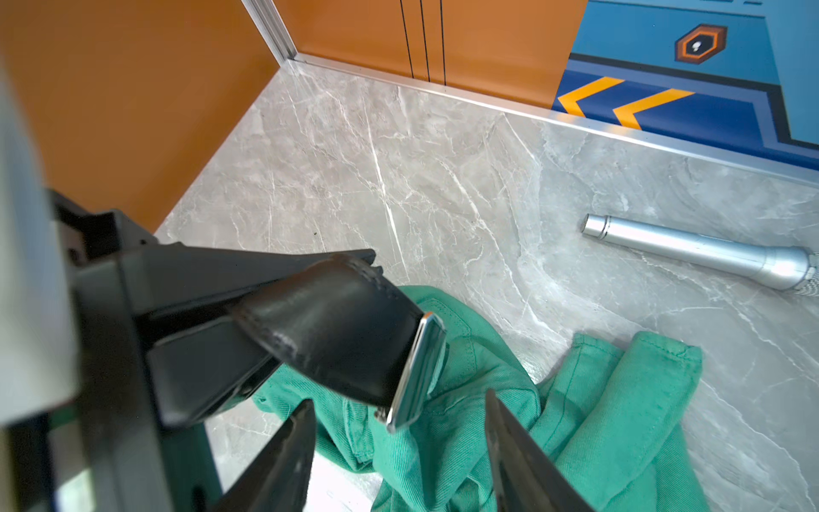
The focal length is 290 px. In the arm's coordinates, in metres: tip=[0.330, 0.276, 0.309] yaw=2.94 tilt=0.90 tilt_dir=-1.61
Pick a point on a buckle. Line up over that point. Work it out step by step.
Buckle: at (416, 368)
Spot straight below the gripper: (402, 413)
Offset right in the picture ≈ 0.006 m
Offset up in the picture ≈ 0.012 m
Picture right, in the arm's axes = (cos(yaw), sin(yaw)) = (cos(2.94), sin(2.94)) = (-0.980, 0.200)
Picture up, in the arm's axes = (-sin(yaw), cos(yaw)) = (-0.200, -0.980)
Move = offset right × picture right + offset up × picture up = 0.006 × (-0.980, 0.200) + 0.012 × (-0.200, -0.980) = (-0.008, -0.011) m
Goal = tip + move = (0.330, 0.276) + (-0.008, -0.011) = (0.322, 0.265) m
Distance to move = √((-0.008)² + (-0.011)²) = 0.014 m
Lined up before the move (within 0.02 m)? 0.014 < 0.02, so yes
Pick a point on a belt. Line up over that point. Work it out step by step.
Belt: at (337, 327)
Spot straight below the gripper: (402, 413)
Offset right in the picture ≈ -0.015 m
Offset up in the picture ≈ 0.022 m
Picture right, in the arm's axes = (cos(yaw), sin(yaw)) = (cos(2.94), sin(2.94)) = (-0.980, 0.200)
Picture up, in the arm's axes = (-sin(yaw), cos(yaw)) = (-0.200, -0.980)
Move = offset right × picture right + offset up × picture up = -0.015 × (-0.980, 0.200) + 0.022 × (-0.200, -0.980) = (0.010, -0.025) m
Goal = tip + move = (0.330, 0.276) + (0.010, -0.025) = (0.340, 0.251) m
Distance to move = √(0.010² + (-0.025)²) = 0.027 m
Lined up before the move (within 0.02 m)? 0.027 ≥ 0.02, so no
